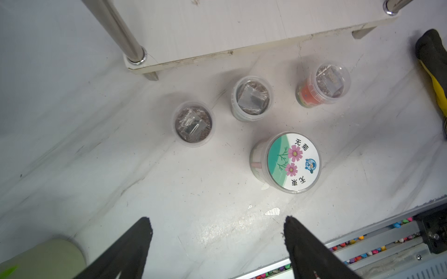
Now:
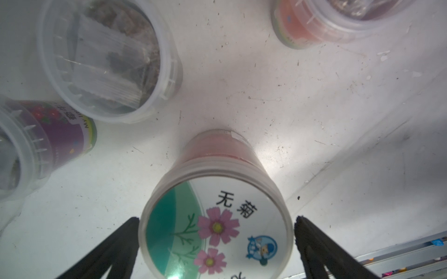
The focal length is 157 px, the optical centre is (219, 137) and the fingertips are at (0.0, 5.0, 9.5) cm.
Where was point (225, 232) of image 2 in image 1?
[297, 155]
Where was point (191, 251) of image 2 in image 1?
[284, 164]
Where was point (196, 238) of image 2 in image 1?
[286, 157]
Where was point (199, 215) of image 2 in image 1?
[288, 147]
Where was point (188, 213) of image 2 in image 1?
[285, 146]
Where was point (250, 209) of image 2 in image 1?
[306, 147]
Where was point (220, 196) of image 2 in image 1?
[296, 141]
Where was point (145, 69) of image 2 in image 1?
[263, 102]
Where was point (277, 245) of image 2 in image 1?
[316, 164]
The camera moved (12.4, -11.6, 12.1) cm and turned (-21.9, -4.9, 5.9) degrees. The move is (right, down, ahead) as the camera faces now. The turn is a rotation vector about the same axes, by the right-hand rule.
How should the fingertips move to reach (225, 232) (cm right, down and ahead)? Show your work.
Match in image 1: (297, 155)
Lens distortion: small
Corrected for the turn = (297, 155) rotated by (21.9, 4.9, -5.9) degrees = (317, 83)
Disparity in y = 83 - 232 = -149 px
Pixels from centre = 83 - 137 = -54 px
Depth = (focal length × move down - pixels from centre × move ahead) / disparity = (157 × (-11.6) - (-54) × 12.1) / (-149) = (-1821.2 - (-653.4)) / (-149) = -1167.8 / (-149) = 7.8 cm
Right of the camera ≈ 0.3 cm
Down from the camera ≈ 4.4 cm
Offset = (right, down, depth) - fingertips = (0.3, 4.4, 7.8) - (0.0, 5.0, 9.5) = (0.3, -0.6, -1.7) cm
Is that point where the fingertips would close? maybe
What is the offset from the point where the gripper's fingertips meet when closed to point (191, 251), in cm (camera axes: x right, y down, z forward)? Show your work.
Match in image 1: (284, 164)
Lens distortion: small
Corrected for the turn = (284, 164) rotated by (21.9, 4.9, -5.9) degrees = (301, 95)
Disparity in y = 95 - 251 = -156 px
Pixels from centre = 95 - 137 = -42 px
Depth = (focal length × move down - pixels from centre × move ahead) / disparity = (157 × (-11.6) - (-42) × 12.1) / (-156) = (-1821.2 - (-508.2)) / (-156) = -1313 / (-156) = 8.4 cm
Right of the camera ≈ -1.5 cm
Down from the camera ≈ 5.7 cm
Offset = (right, down, depth) - fingertips = (-1.5, 5.7, 8.4) - (0.0, 5.0, 9.5) = (-1.5, 0.7, -1.1) cm
Is that point where the fingertips would close? yes
